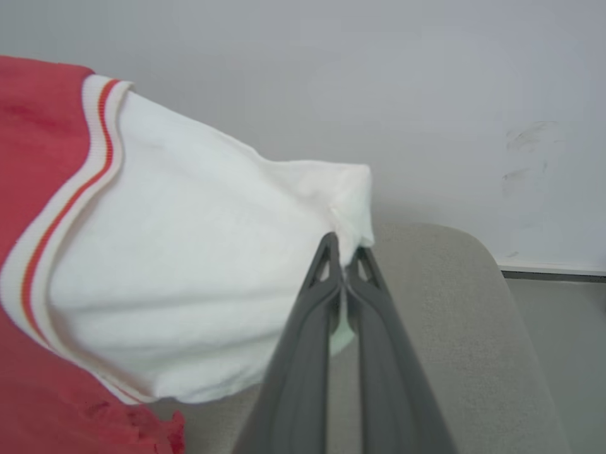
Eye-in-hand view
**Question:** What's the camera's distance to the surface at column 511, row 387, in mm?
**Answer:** 339 millimeters.

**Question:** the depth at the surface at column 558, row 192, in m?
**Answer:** 0.607 meters.

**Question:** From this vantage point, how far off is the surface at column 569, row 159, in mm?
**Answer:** 549 millimeters.

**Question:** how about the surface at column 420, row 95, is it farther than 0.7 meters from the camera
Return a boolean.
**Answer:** False

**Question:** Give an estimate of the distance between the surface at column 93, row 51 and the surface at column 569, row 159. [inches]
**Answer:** 33.9 inches.

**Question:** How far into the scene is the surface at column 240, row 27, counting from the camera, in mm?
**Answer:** 447 millimeters.

